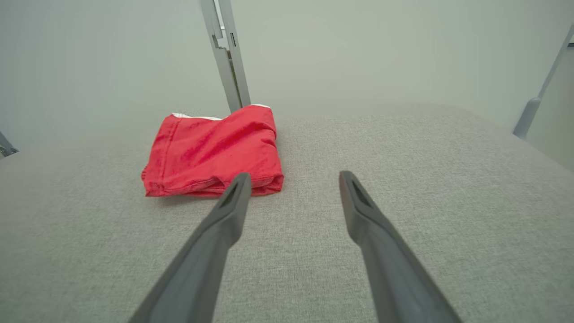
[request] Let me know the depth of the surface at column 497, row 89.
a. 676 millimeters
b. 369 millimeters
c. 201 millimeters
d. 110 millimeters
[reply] a. 676 millimeters
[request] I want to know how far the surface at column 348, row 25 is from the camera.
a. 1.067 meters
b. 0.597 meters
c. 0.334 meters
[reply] b. 0.597 meters
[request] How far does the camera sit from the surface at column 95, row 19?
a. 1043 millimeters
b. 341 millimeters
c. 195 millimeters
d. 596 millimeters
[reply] d. 596 millimeters
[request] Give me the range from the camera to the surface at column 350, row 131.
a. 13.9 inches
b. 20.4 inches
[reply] a. 13.9 inches
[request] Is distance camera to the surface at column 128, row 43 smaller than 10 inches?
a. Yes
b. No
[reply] b. No
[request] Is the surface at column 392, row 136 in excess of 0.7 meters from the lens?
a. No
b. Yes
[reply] a. No
